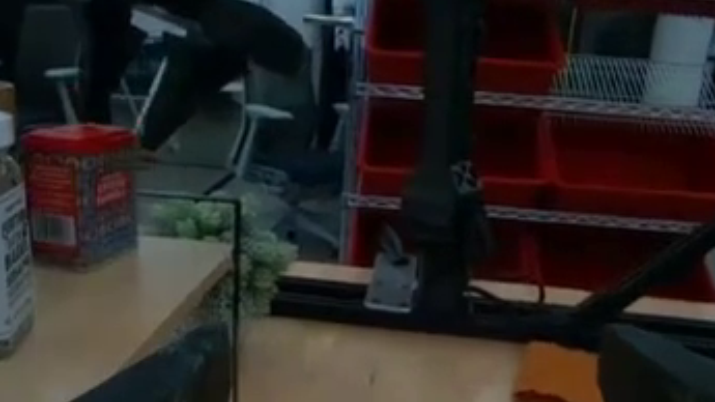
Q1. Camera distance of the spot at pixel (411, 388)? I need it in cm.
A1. It's 58.7 cm away.

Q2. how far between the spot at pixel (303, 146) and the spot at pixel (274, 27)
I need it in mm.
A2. I get 3137 mm.

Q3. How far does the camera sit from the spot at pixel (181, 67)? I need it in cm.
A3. Maybe 40.6 cm.

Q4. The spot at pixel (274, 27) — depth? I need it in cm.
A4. Maybe 39.0 cm.

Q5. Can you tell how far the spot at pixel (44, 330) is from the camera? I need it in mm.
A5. That's 327 mm.

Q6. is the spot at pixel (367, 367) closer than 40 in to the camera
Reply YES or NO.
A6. YES

